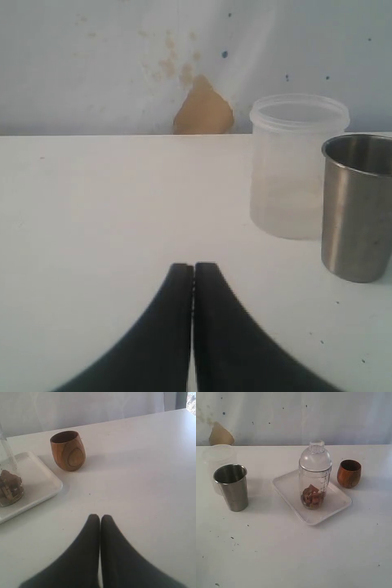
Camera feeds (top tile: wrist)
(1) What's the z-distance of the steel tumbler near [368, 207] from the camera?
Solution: Around 327 mm.
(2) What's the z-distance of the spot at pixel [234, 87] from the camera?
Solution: Around 710 mm.
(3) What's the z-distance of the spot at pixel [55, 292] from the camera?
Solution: Around 372 mm.
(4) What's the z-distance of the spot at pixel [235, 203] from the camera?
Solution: Around 505 mm.
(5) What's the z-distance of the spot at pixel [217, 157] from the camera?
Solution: Around 628 mm.
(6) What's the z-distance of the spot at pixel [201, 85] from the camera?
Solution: Around 706 mm.
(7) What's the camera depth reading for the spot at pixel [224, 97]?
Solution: Around 719 mm.
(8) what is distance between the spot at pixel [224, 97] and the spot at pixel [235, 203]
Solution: Around 283 mm.
